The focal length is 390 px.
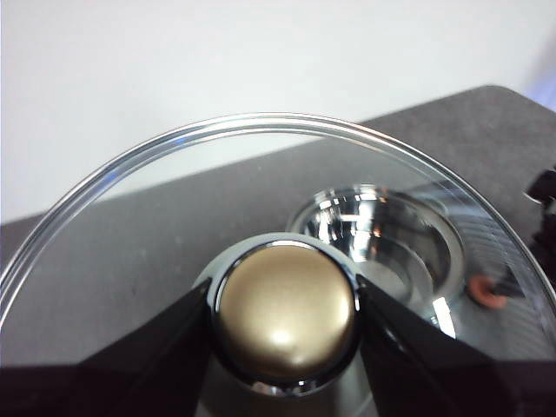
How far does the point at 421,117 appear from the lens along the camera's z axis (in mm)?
1003

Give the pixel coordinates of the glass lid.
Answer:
[175,235]

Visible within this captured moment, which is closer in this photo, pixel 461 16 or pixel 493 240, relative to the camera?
pixel 493 240

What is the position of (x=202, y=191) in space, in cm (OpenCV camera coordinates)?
(-17.1, -3.7, 82.6)

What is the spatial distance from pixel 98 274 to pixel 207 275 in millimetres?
624

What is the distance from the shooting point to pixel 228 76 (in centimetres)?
76.2

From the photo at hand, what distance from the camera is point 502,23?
97.2 centimetres

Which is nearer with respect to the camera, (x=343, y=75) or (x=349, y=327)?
(x=349, y=327)

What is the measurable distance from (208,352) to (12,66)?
2.200ft

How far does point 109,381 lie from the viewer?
6.4cm

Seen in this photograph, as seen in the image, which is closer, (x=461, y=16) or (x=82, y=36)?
(x=82, y=36)

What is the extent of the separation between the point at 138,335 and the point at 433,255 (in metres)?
0.545

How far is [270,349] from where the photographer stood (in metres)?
0.097

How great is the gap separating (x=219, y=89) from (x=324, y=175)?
0.278 m

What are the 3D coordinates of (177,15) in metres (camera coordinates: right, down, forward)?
(-0.174, -0.316, 0.646)

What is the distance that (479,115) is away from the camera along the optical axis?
998 mm

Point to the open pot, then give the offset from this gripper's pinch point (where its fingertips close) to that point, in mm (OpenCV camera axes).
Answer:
(382, 244), offset (157, 30, 496)

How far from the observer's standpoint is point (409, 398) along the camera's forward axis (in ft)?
0.278

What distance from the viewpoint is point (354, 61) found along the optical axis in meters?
0.868
